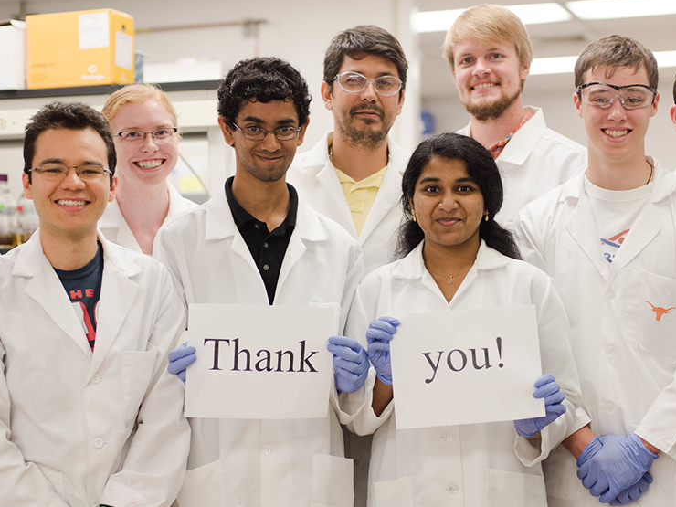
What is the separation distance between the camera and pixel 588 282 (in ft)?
6.34

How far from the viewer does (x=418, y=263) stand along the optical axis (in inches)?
73.0

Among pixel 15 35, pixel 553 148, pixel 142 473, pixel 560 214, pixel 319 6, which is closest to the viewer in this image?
pixel 142 473

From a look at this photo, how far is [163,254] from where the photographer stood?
1.91 metres

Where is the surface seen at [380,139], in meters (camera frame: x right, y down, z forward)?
(0.13, -0.34, 2.32)

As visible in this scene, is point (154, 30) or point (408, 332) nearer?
point (408, 332)

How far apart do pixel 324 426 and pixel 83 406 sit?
0.55 m

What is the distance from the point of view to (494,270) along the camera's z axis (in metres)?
1.83

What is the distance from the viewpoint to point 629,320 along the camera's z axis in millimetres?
1875

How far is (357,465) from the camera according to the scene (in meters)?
2.06

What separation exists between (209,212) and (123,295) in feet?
1.01

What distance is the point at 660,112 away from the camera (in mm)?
9595

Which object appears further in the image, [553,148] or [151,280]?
[553,148]

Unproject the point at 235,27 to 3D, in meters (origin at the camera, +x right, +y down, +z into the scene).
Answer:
(-0.72, -1.59, 5.40)

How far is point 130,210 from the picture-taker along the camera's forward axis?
250cm

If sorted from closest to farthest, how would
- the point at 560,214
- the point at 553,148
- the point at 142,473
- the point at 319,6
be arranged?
the point at 142,473
the point at 560,214
the point at 553,148
the point at 319,6

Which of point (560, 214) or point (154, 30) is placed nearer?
point (560, 214)

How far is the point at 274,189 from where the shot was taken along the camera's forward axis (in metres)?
1.91

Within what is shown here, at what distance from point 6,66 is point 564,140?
8.71 ft

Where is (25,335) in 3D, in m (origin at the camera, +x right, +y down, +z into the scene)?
(-0.68, 0.18, 1.64)

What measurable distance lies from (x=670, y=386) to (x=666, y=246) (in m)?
0.34

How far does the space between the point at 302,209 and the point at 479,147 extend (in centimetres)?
46

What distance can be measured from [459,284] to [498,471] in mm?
436
